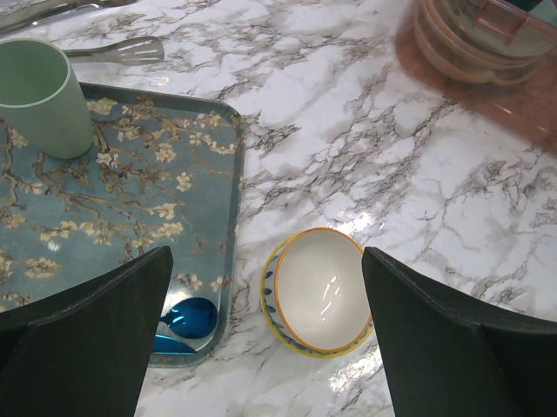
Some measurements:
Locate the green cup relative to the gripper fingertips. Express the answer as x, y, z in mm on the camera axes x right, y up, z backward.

(-197, 111, -139)

